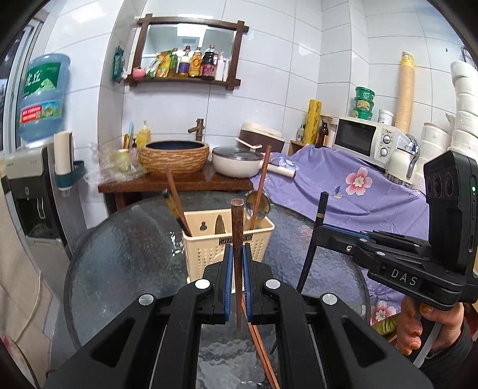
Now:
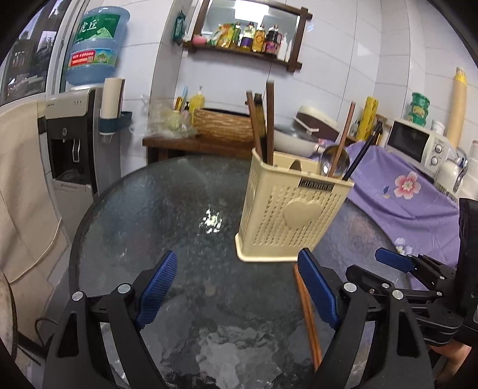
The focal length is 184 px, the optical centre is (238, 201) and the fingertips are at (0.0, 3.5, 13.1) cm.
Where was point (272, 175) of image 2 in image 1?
[195, 242]
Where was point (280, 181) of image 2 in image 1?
[202, 245]
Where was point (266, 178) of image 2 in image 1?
[190, 246]
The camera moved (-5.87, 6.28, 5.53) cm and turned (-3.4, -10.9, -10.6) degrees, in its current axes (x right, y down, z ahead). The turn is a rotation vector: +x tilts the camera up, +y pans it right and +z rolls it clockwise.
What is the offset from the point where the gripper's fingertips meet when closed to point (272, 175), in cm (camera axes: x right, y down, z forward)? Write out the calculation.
Same point in image 1: (195, 242)
Lens distortion: small
Without the rotation = (195, 242) rotated by (3.4, 10.9, 10.6) degrees = (225, 225)
Parallax in y = 225 − 175 = 50 px
Pixels from centre = 225 − 201 = 24 px
Depth = (focal length × move down − pixels from centre × move ahead) / parallax = (184 × 6.28 − 24 × 5.53) / 50 = (1155.52 − 132.72) / 50 = 1022.8 / 50 = 20.5 cm
Right of the camera = (x − centre x) × depth / focal length = (272 − 238) × 20.5 / 184 = 3.8 cm
Down from the camera = (y − centre y) × depth / focal length = (175 − 201) × 20.5 / 184 = -2.9 cm
From the fingertips = (right, down, depth) − fingertips = (3.8, -2.9, 20.5) − (0.0, 3.5, 13.1) = (3.8, -6.4, 7.4) cm
If I closed now, would that point be between the fingertips? no
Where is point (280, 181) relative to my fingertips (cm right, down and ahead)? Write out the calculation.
Same point in image 1: (202, 245)
Lens distortion: small
Without the rotation = (202, 245) rotated by (3.4, 10.9, 10.6) degrees = (231, 229)
Parallax in x = 231 − 280 = -49 px
Pixels from centre = 231 − 238 = -7 px
Depth = (focal length × move right − pixels from centre × move ahead) / parallax = (184 × (-5.87) − (-7) × 5.53) / (-49) = (-1080.08 − (-38.71)) / (-49) = -1041.37 / (-49) = 21.3 cm
Right of the camera = (x − centre x) × depth / focal length = (280 − 238) × 21.3 / 184 = 4.9 cm
Down from the camera = (y − centre y) × depth / focal length = (181 − 201) × 21.3 / 184 = -2.3 cm
From the fingertips = (right, down, depth) − fingertips = (4.9, -2.3, 21.3) − (0.0, 3.5, 13.1) = (4.9, -5.8, 8.2) cm
If I closed now, would that point be between the fingertips? no
